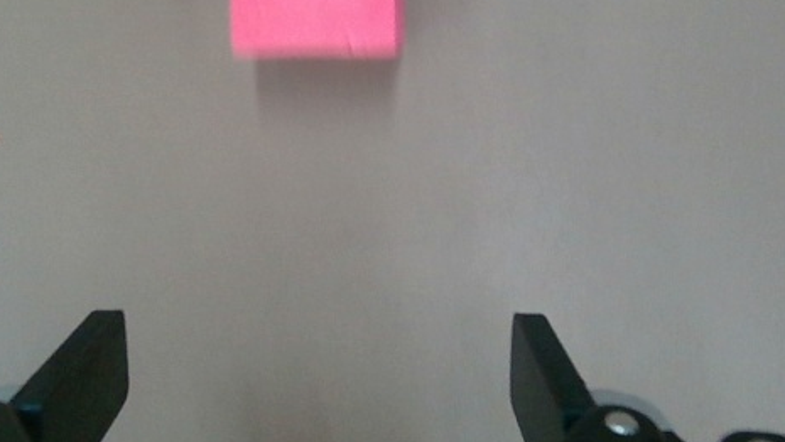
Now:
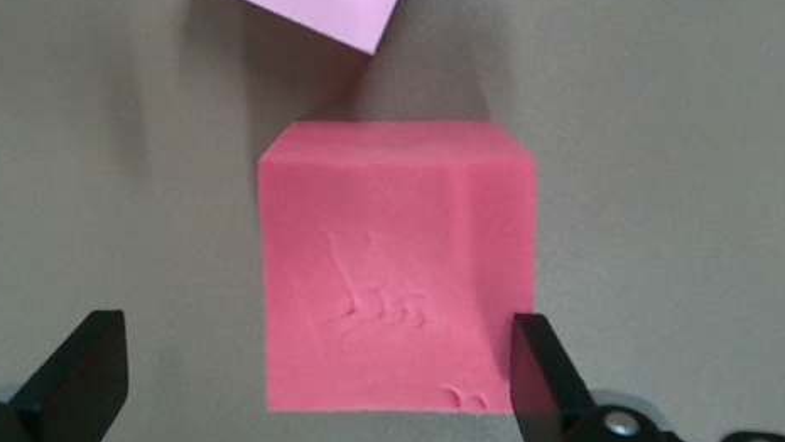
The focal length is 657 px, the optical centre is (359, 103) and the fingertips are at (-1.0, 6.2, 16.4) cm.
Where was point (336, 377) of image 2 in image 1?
[274, 31]
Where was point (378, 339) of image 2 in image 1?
[299, 4]
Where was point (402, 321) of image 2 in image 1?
out of view
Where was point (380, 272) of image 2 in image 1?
out of view
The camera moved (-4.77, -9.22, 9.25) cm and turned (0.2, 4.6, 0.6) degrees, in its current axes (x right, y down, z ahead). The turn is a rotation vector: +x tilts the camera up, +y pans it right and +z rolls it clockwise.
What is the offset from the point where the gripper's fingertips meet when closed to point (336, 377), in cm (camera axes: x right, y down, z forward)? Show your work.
Same point in image 1: (274, 31)
Lens distortion: small
With the camera's turn undone = (274, 31) rotated by (-0.2, -4.6, -0.6) degrees = (219, 34)
Parallax in y = 34 - 377 = -343 px
Pixels from centre = 34 - 103 = -69 px
Depth = (focal length × move down - pixels from centre × move ahead) / parallax = (657 × (-9.22) - (-69) × 9.25) / (-343) = (-6057.54 - (-638.25)) / (-343) = -5419.29 / (-343) = 15.8 cm
Right of the camera = (x - centre x) × depth / focal length = (336 - 359) × 15.8 / 657 = -0.6 cm
Down from the camera = (y - centre y) × depth / focal length = (377 - 103) × 15.8 / 657 = 6.6 cm
Offset = (right, down, depth) - fingertips = (-0.6, 6.6, 15.8) - (-1.0, 6.2, 16.4) = (0.4, 0.4, -0.6) cm
Between the fingers? yes
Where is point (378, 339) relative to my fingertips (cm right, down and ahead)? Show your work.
Same point in image 1: (299, 4)
Lens distortion: small
With the camera's turn undone = (299, 4) rotated by (-0.2, -4.6, -0.6) degrees = (244, 6)
Parallax in y = 6 - 339 = -333 px
Pixels from centre = 6 - 103 = -97 px
Depth = (focal length × move down - pixels from centre × move ahead) / parallax = (657 × (-9.22) - (-97) × 9.25) / (-333) = (-6057.54 - (-897.25)) / (-333) = -5160.29 / (-333) = 15.5 cm
Right of the camera = (x - centre x) × depth / focal length = (378 - 359) × 15.5 / 657 = 0.4 cm
Down from the camera = (y - centre y) × depth / focal length = (339 - 103) × 15.5 / 657 = 5.6 cm
Offset = (right, down, depth) - fingertips = (0.4, 5.6, 15.5) - (-1.0, 6.2, 16.4) = (1.4, -0.6, -0.9) cm
Between the fingers? yes
